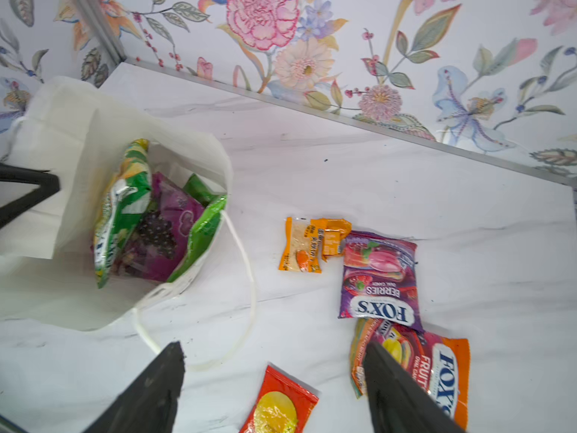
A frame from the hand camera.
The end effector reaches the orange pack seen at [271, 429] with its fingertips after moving 0.4 cm right, 32.5 cm down and 12.4 cm forward.
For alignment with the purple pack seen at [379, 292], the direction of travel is right.
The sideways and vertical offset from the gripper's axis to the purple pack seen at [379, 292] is 17.6 cm right and 20.0 cm down.
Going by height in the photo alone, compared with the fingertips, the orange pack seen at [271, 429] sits lower.
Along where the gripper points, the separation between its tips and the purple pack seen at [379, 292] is 24.1 cm.
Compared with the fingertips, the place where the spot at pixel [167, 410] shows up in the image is lower.
